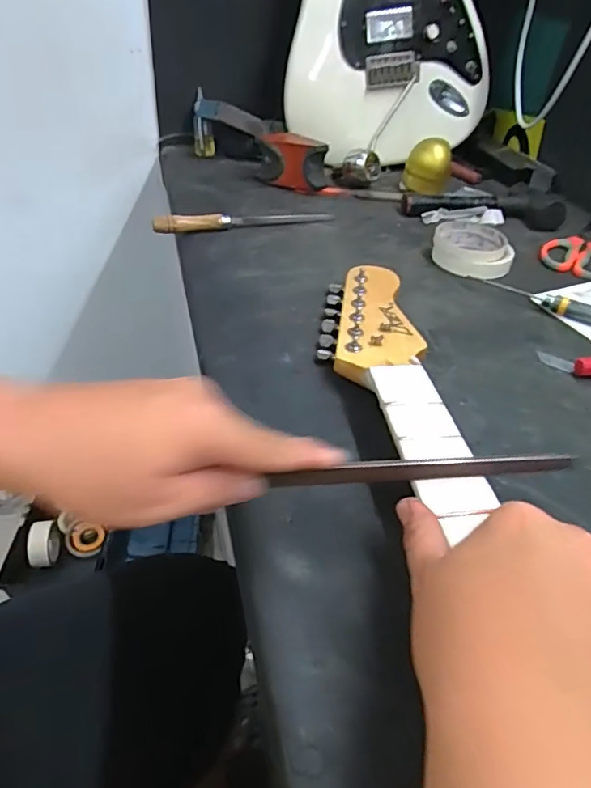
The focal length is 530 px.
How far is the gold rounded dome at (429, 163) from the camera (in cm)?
78.9
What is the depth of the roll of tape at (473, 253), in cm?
63.5
